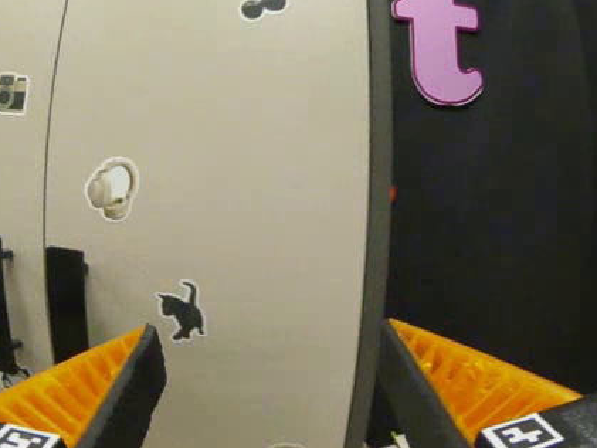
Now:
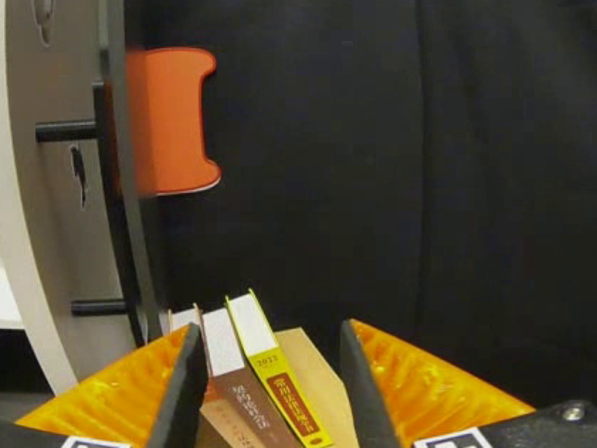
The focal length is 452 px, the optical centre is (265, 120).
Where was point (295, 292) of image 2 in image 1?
hidden
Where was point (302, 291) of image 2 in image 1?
hidden
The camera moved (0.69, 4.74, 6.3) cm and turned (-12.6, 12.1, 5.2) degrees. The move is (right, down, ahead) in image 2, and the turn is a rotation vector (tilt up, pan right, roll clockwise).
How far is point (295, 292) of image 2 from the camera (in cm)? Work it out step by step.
Match in image 1: hidden, so can't triangulate
Depth by eye ≈ 47.9 cm
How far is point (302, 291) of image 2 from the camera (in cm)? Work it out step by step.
Match in image 1: hidden, so can't triangulate
Depth by eye ≈ 48.1 cm
